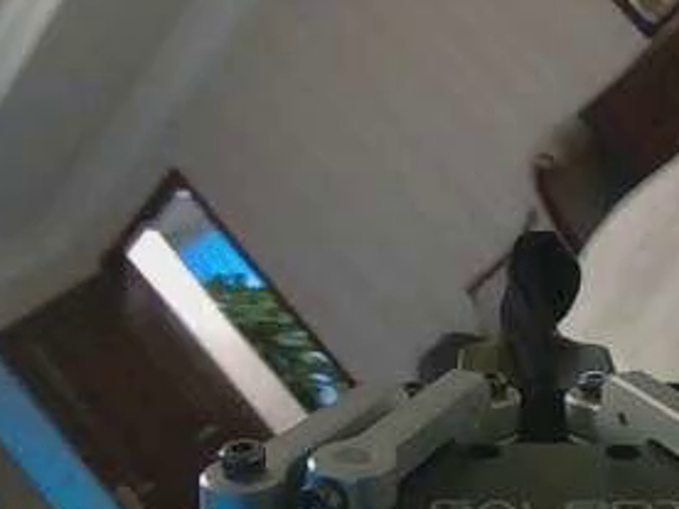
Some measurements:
What is the true 3D distance from pixel (114,465) to pixel (121,92)? Round it. about 1.8 m
Pixel (234,82) vs pixel (412,8), which is nearer the lens? pixel (412,8)
Using depth, how far is pixel (274,345) from pixel (116,65)? Round it. about 2.2 m
camera to pixel (274,345) distance pls
Round it. about 6.0 m
is pixel (121,92) closer than 10 m to the camera
(yes/no) yes
